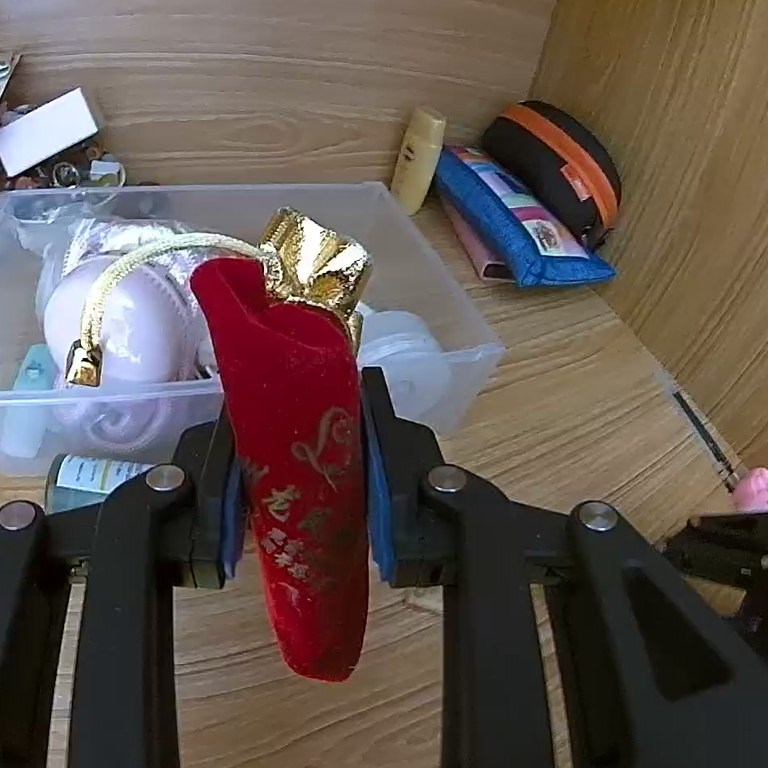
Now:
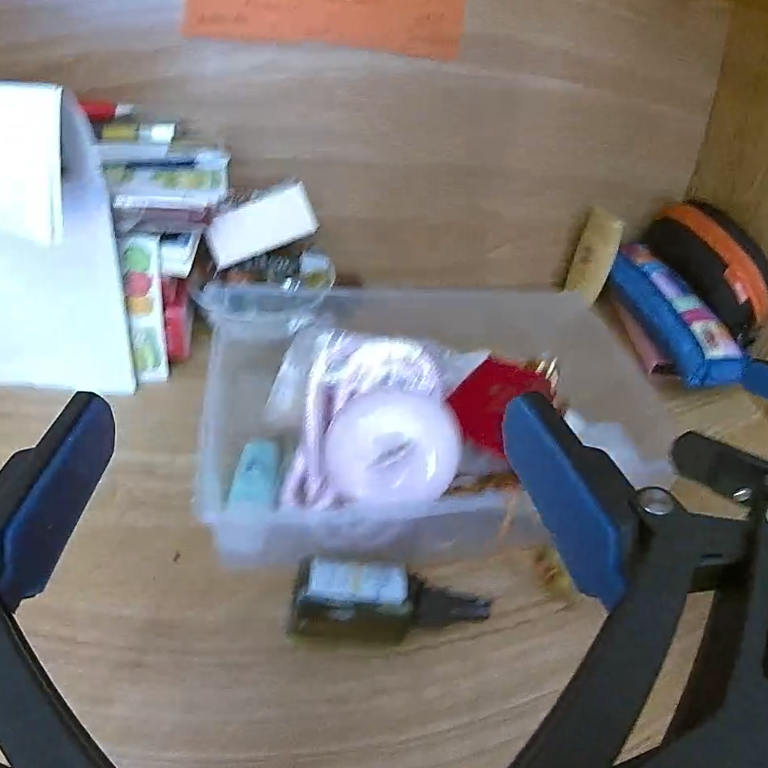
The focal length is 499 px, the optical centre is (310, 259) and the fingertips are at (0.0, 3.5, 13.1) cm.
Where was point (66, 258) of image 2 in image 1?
out of view
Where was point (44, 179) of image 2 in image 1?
out of view
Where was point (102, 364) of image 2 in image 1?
out of view
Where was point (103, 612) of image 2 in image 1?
out of view
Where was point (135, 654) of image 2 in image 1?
out of view
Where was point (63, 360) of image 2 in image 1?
out of view
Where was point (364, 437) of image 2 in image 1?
[69, 313]
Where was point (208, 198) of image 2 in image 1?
out of view
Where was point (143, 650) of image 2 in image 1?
out of view
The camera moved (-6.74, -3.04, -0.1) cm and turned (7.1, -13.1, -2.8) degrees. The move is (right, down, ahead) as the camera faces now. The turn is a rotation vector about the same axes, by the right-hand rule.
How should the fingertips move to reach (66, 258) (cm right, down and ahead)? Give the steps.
Match in image 1: out of view, so can't triangulate
Depth ≈ 26.2 cm
Right of the camera ≈ -14.0 cm
Down from the camera ≈ -0.1 cm
Offset = (right, down, depth) − fingertips = (-14.0, -0.1, 26.2) − (0.0, 3.5, 13.1) = (-14.0, -3.6, 13.1) cm
Would the fingertips close on that exact spot? no
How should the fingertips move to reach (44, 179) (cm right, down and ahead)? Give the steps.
Match in image 1: out of view, so can't triangulate
Depth ≈ 18.8 cm
Right of the camera ≈ -11.3 cm
Down from the camera ≈ -3.4 cm
Offset = (right, down, depth) − fingertips = (-11.3, -3.4, 18.8) − (0.0, 3.5, 13.1) = (-11.3, -6.9, 5.7) cm
Would the fingertips close on that exact spot? no
